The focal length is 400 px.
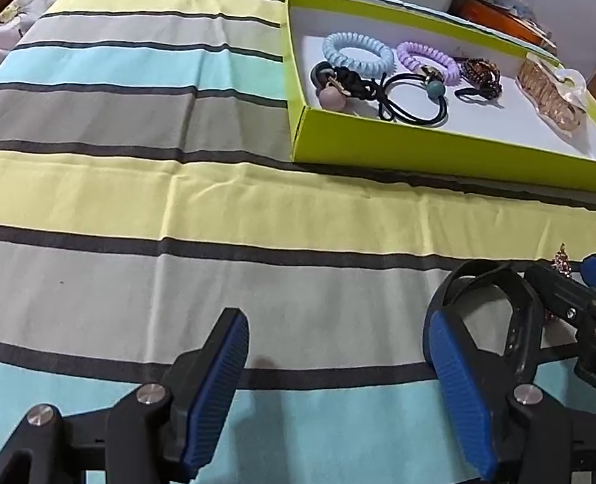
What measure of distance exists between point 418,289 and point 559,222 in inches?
4.99

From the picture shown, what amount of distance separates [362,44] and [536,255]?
0.197 meters

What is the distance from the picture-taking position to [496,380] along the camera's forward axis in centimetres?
8.0

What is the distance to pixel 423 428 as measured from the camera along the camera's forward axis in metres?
0.135

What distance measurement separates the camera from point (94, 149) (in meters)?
0.177

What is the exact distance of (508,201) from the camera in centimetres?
21.5

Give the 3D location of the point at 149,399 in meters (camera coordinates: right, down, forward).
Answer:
(-0.033, 0.035, 0.078)

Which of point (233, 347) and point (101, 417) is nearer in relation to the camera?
point (101, 417)

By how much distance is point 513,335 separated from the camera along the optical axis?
0.155m

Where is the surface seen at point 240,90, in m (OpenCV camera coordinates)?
(-0.035, -0.088, 0.221)

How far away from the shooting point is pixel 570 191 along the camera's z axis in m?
0.237

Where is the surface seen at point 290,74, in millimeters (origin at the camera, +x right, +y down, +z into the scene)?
(-5, -90, 203)

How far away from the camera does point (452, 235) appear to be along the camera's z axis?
19.1 centimetres

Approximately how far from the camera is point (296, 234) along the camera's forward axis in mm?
174

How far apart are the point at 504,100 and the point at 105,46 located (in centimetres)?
31.0

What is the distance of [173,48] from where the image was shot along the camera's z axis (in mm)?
235

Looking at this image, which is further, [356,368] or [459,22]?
[459,22]

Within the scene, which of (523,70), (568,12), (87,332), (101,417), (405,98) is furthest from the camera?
(568,12)

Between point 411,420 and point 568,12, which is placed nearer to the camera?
point 411,420

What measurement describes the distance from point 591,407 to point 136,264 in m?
0.222

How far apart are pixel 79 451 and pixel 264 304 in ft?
0.309

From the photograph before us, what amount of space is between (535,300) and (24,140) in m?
0.267

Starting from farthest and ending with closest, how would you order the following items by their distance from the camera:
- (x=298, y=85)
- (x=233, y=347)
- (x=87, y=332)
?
1. (x=298, y=85)
2. (x=87, y=332)
3. (x=233, y=347)
